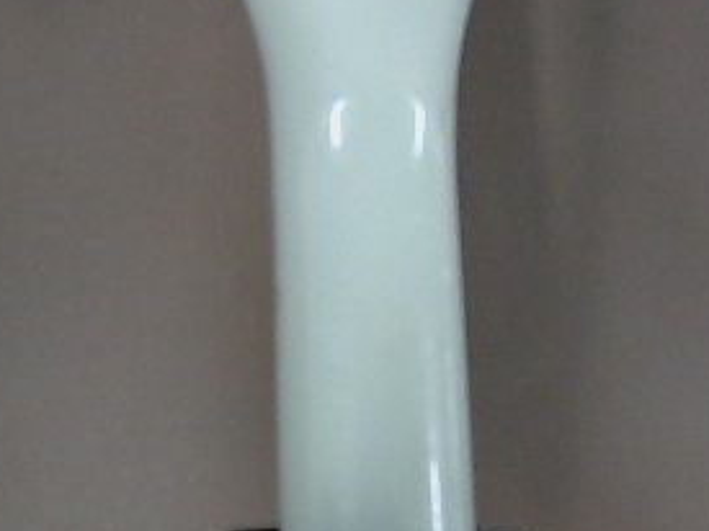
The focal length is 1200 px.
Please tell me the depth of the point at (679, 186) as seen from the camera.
~0.257 meters
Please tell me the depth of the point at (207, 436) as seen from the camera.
~0.253 meters
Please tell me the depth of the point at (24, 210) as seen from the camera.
~0.236 meters
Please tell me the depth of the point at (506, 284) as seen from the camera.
~0.256 meters
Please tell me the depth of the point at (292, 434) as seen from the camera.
~0.157 meters
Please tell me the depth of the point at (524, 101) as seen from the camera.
~0.248 meters
